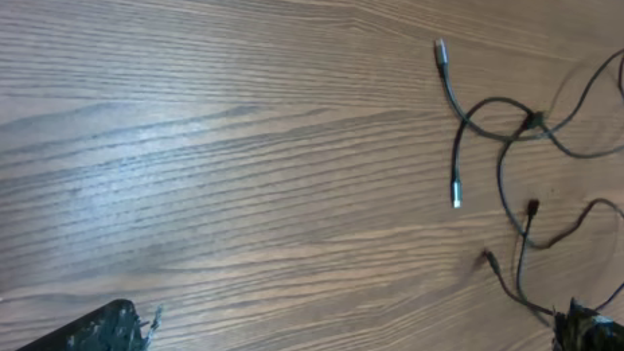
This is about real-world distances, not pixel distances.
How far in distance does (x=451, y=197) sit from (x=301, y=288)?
0.669 ft

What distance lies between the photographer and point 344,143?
1.363ft

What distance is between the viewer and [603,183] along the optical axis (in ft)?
2.123

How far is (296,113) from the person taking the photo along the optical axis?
393 mm

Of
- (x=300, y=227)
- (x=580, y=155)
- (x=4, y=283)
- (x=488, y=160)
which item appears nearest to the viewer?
(x=4, y=283)

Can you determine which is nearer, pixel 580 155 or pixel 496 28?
pixel 496 28

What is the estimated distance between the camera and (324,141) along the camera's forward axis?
15.94 inches

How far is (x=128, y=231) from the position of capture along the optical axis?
323 millimetres

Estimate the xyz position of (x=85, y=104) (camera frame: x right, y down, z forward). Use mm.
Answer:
(-154, -49, 315)

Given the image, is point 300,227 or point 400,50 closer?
point 300,227

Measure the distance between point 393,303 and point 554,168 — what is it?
1.084 ft

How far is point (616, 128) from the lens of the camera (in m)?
0.678

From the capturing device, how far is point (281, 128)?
0.385 meters

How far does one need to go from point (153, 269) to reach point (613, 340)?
309 millimetres

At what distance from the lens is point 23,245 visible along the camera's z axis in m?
0.294

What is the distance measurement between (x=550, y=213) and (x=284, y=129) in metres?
0.408

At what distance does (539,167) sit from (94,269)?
52.7cm

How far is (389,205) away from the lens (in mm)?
436

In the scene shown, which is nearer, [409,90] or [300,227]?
[300,227]

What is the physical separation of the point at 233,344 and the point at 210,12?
0.874 feet

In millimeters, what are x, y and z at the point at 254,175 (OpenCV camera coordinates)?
(-46, 0, 370)

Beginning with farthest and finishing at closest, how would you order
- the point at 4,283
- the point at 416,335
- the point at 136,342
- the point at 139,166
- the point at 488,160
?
the point at 488,160, the point at 416,335, the point at 139,166, the point at 4,283, the point at 136,342

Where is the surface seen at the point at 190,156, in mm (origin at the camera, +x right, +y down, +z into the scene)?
(-92, -15, 347)
